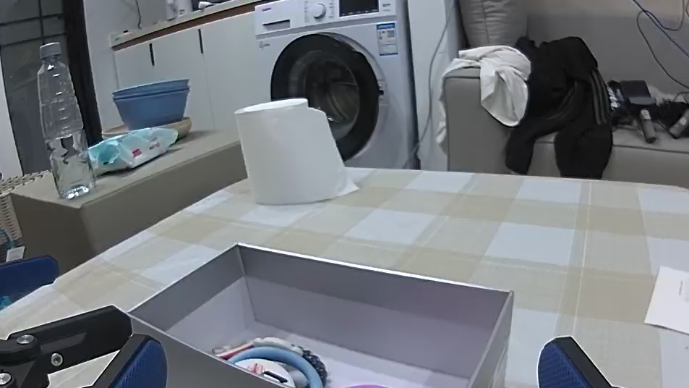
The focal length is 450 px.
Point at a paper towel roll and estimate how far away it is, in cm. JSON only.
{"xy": [291, 155], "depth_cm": 53.5}
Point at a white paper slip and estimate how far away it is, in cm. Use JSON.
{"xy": [681, 300], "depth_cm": 26.2}
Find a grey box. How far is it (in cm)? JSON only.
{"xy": [432, 339], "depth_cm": 23.6}
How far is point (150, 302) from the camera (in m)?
0.231
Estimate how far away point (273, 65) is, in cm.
160.1
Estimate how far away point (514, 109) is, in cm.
109.2
